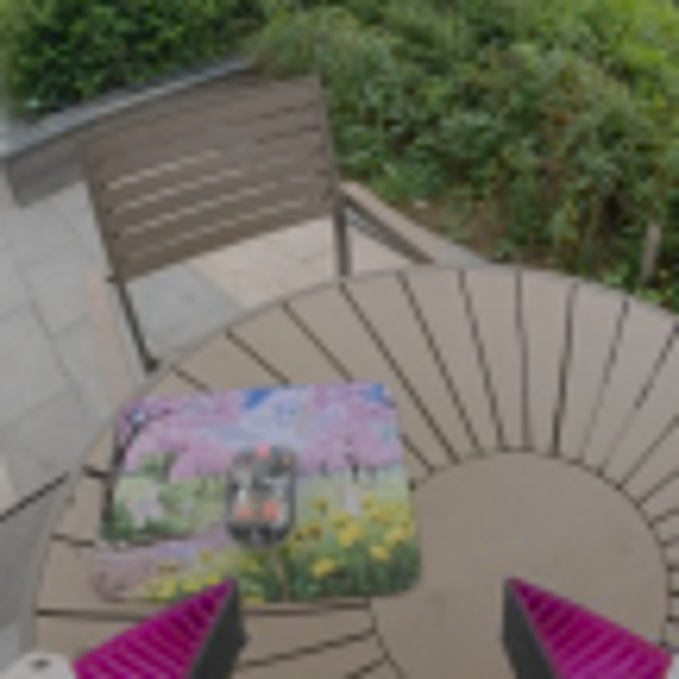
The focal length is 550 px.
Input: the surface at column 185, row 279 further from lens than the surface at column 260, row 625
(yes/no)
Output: yes
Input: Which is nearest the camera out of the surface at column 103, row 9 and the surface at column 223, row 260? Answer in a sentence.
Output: The surface at column 223, row 260 is nearer the lens.
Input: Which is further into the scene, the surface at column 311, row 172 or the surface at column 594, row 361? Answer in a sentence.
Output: The surface at column 311, row 172 is further.
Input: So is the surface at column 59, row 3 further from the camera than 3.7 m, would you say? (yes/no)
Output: no
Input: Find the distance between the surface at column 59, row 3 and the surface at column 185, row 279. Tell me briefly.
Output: 2.02 m
